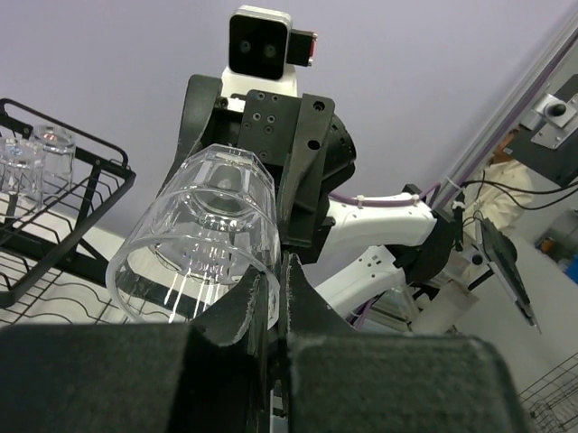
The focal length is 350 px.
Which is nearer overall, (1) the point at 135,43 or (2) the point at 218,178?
(2) the point at 218,178

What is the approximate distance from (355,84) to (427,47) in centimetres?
14.2

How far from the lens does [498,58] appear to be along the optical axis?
640 millimetres

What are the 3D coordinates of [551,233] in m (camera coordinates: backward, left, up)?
(-2.579, -1.901, -0.103)

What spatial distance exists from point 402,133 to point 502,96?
0.652 ft

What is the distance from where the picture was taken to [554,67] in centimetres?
62.0

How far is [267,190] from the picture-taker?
155 millimetres

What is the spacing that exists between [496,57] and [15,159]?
2.479ft

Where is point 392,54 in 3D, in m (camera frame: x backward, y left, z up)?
(-0.635, -0.177, 0.300)

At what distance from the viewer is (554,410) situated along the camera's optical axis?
1.565 m

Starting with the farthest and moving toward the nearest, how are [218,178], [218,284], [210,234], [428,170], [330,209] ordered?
[428,170]
[330,209]
[218,284]
[218,178]
[210,234]

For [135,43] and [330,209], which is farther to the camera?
[135,43]

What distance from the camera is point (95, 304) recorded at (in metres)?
0.559

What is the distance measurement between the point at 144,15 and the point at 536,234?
9.797 feet

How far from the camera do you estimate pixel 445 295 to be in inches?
36.01

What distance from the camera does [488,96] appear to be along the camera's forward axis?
2.202 ft

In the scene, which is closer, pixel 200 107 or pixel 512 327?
pixel 200 107

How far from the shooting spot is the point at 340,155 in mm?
333

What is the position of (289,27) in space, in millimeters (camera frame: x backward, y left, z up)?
(-247, 4, 135)

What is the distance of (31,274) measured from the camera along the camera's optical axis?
284mm

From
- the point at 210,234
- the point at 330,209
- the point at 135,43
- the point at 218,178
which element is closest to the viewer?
the point at 210,234

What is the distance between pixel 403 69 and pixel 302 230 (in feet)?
1.796

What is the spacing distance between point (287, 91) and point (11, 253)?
55.5 centimetres
